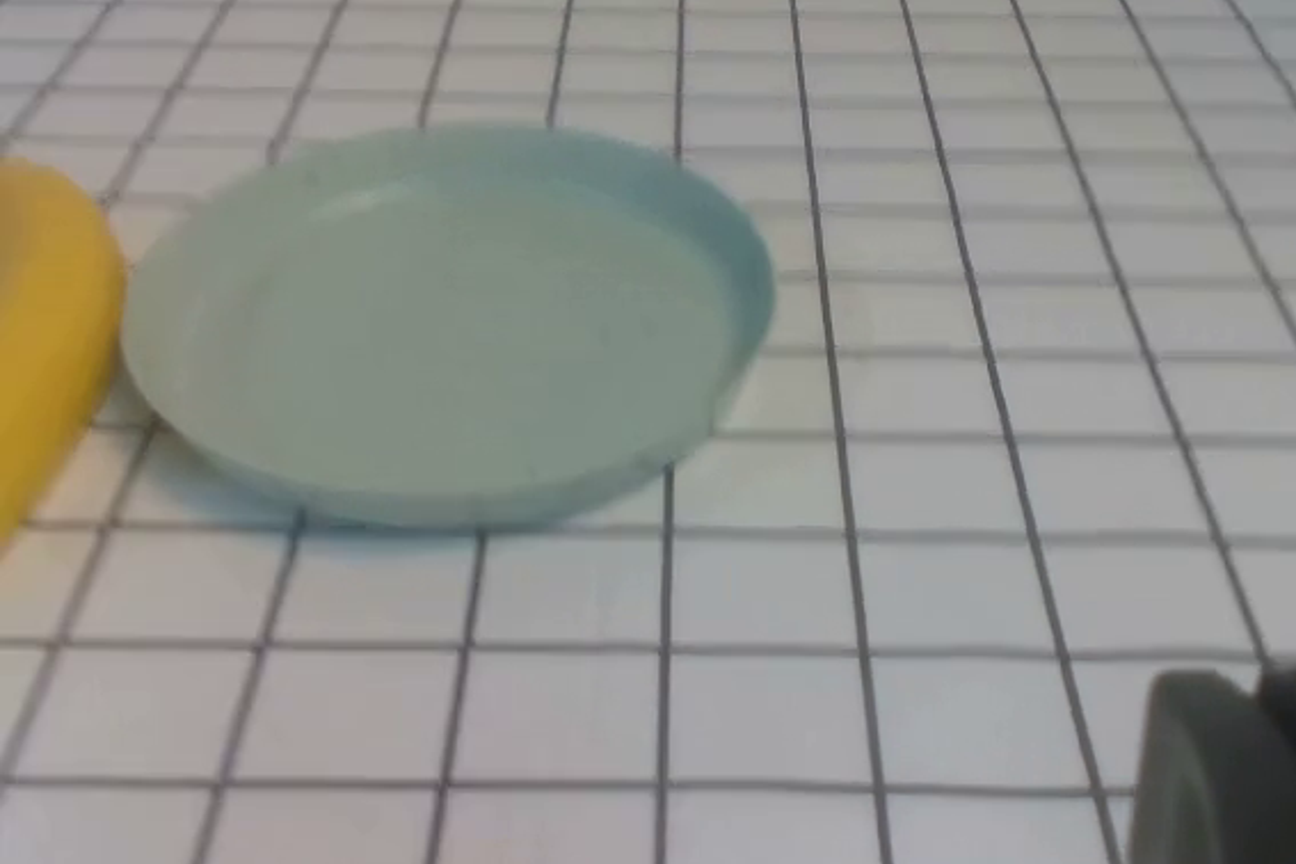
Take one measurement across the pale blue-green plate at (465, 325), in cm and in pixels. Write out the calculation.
Real size ≈ 19.1 cm
Edge pixels: (124, 325), (766, 325)
Apparent size = 766 − 124 = 642 px
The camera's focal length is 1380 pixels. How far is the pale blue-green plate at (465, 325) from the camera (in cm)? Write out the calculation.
Distance from the camera = focal length × real size ÷ apparent size = 1380 × 19.1 ÷ 642 = 41.1 cm
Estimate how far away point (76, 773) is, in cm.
32.2
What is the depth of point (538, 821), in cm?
31.4
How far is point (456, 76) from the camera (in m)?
0.58
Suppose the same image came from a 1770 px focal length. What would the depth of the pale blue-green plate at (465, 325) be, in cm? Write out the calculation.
Distance from the camera = focal length × real size ÷ apparent size = 1770 × 19.1 ÷ 642 = 52.7 cm
